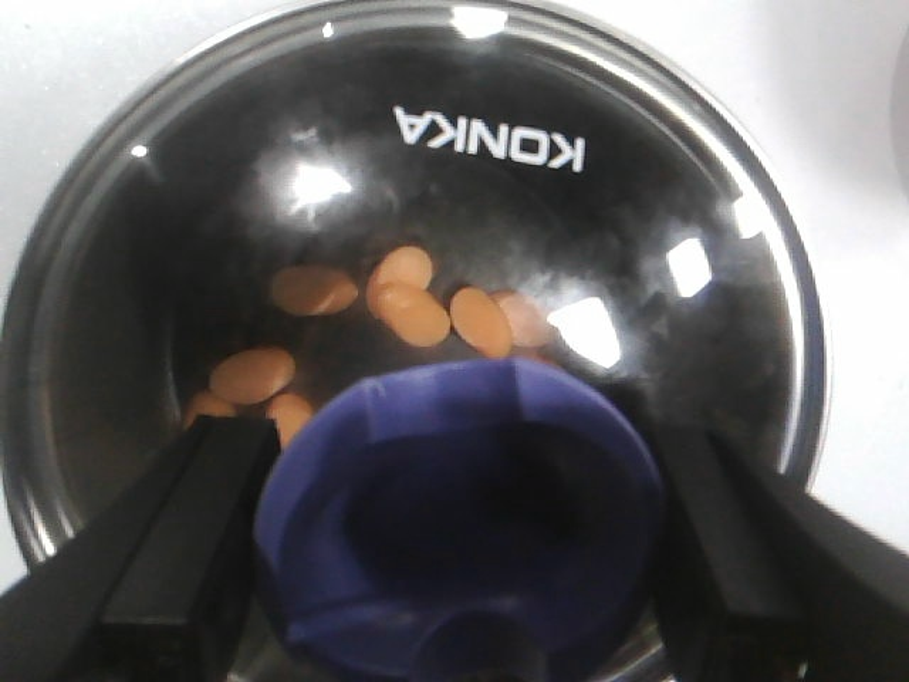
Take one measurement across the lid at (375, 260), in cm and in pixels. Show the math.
Real span ≈ 17.5 cm
Edges: (11, 297), (789, 218)
Span in the image = √((789 − 11)² + (297 − 218)²) = 782 px
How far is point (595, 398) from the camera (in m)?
0.093
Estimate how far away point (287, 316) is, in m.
0.225
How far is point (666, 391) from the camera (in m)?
0.196
